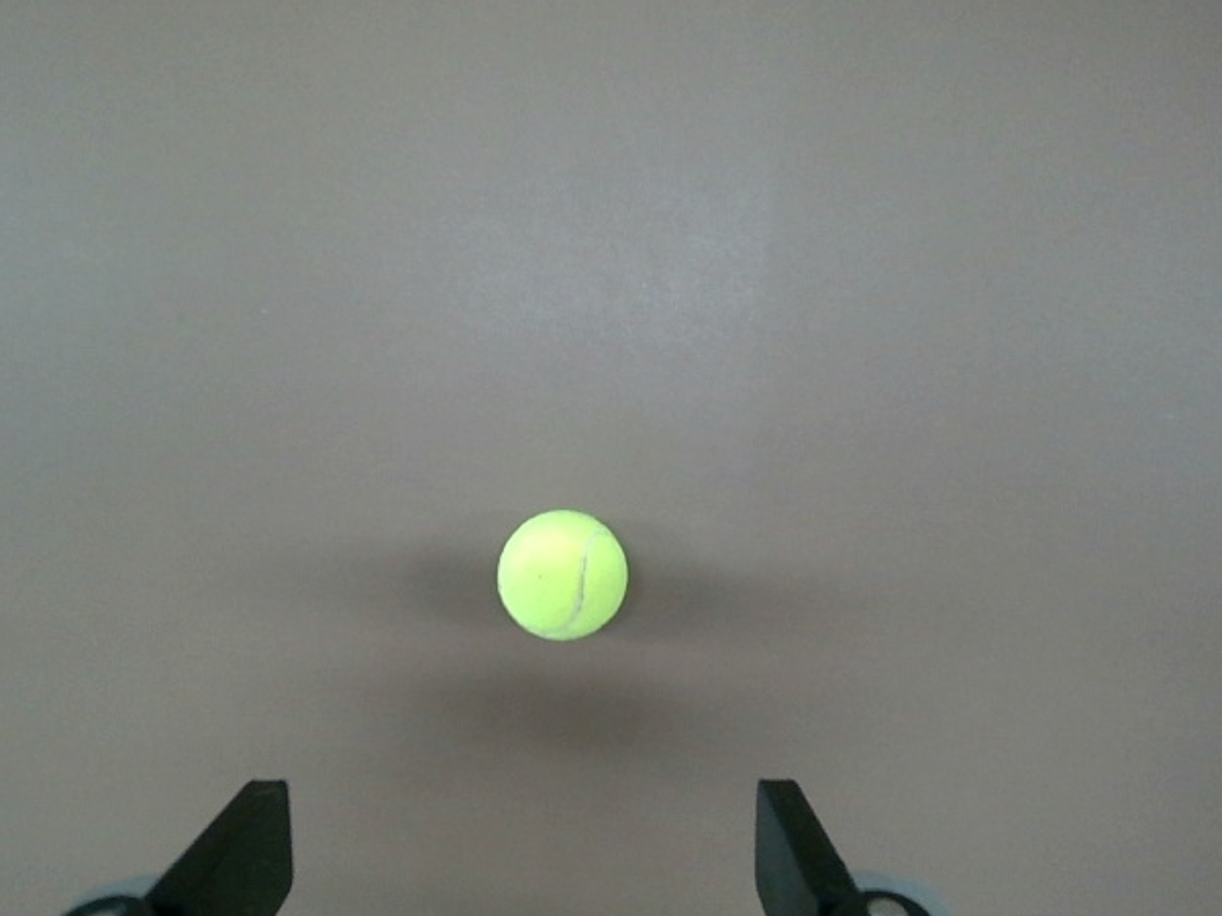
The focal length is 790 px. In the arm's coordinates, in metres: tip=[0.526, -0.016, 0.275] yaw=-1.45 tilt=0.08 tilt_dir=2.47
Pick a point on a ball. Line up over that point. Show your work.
Ball: pixel (564, 574)
Where the gripper would land: (579, 557)
Error right in the image ≈ -0.008 m
Error up in the image ≈ -0.008 m
Image right, in the arm's axes = (cos(yaw), sin(yaw)) = (cos(-1.45), sin(-1.45)) = (0.121, -0.993)
Image up, in the arm's axes = (-sin(yaw), cos(yaw)) = (0.993, 0.121)
Move = error right × image right + error up × image up = -0.008 × (0.121, -0.993) + (-0.008) × (0.993, 0.121) = (-0.009, 0.007) m
New position = tip + move = (0.526, -0.016) + (-0.009, 0.007) = (0.517, -0.009) m
Distance to move = √((-0.009)² + 0.007²) = 0.011 m
Already lined up (within 0.02 m)? 0.011 < 0.02, so yes
